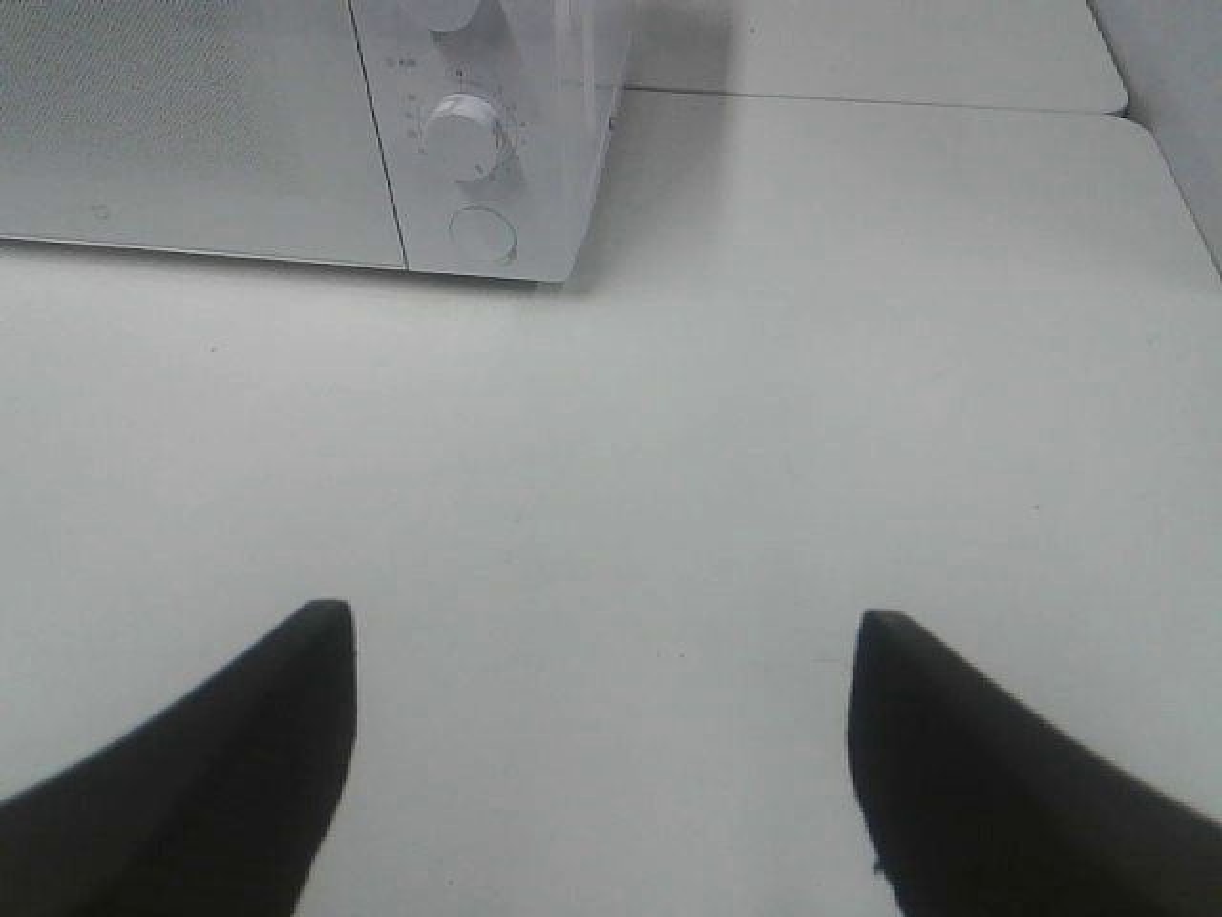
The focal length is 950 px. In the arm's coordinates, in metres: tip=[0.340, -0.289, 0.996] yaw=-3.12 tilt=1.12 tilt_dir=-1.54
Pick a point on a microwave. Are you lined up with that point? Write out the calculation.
Microwave: pixel (396, 134)
Going straight down, the gripper lands: below the image
Gap right in the image ≈ -0.096 m
Gap up in the image ≈ 0.351 m
Image right, in the arm's axes = (cos(yaw), sin(yaw)) = (cos(-3.12), sin(-3.12)) = (-1.000, -0.022)
Image up, in the arm's axes = (-sin(yaw), cos(yaw)) = (0.022, -1.000)
Move = gap right * image right + gap up * image up = -0.096 * (-1.000, -0.022) + 0.351 * (0.022, -1.000) = (0.104, -0.349) m
New position = tip + move = (0.340, -0.289) + (0.104, -0.349) = (0.444, -0.638) m
Length of the move = sqrt(0.104^2 + (-0.349)^2) = 0.364 m
Lined up (within 0.02 m)? 0.364 >= 0.02, so no
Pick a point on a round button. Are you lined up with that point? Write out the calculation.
Round button: pixel (482, 234)
Going straight down, the gripper lands: below the image
Gap right in the image ≈ -0.062 m
Gap up in the image ≈ 0.346 m
Image right, in the arm's axes = (cos(yaw), sin(yaw)) = (cos(-3.12), sin(-3.12)) = (-1.000, -0.022)
Image up, in the arm's axes = (-sin(yaw), cos(yaw)) = (0.022, -1.000)
Move = gap right * image right + gap up * image up = -0.062 * (-1.000, -0.022) + 0.346 * (0.022, -1.000) = (0.070, -0.345) m
New position = tip + move = (0.340, -0.289) + (0.070, -0.345) = (0.410, -0.634) m
Length of the move = sqrt(0.070^2 + (-0.345)^2) = 0.352 m
Lined up (within 0.02 m)? 0.352 >= 0.02, so no
